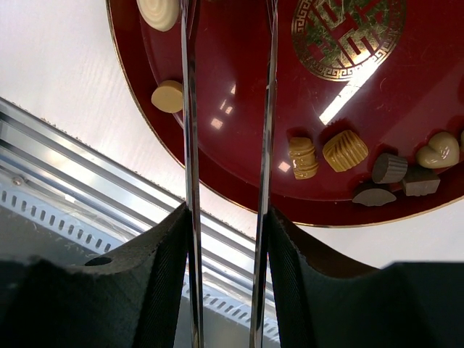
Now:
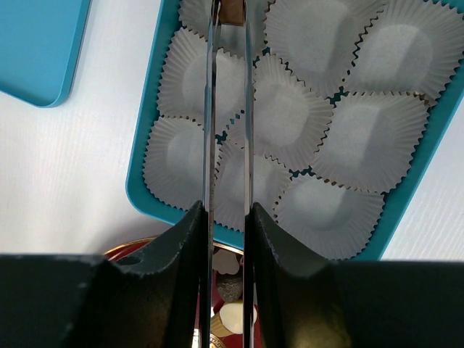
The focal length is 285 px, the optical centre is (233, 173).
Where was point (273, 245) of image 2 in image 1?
on the gripper
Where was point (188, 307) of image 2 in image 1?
on the gripper
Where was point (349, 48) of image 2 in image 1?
out of view
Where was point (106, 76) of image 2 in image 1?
out of view
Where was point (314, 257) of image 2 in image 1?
on the gripper
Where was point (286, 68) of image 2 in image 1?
out of view
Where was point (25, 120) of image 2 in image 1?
out of view
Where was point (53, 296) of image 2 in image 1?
on the gripper
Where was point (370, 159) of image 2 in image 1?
out of view
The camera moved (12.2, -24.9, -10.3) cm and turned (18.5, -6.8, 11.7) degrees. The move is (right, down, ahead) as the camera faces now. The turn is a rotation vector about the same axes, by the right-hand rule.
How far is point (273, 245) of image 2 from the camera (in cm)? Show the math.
Same point in image 1: it moves with the camera, so can't triangulate
Estimated depth ≈ 8.9 cm
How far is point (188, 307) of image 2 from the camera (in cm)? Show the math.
Same point in image 1: it moves with the camera, so can't triangulate
Estimated depth ≈ 8.5 cm
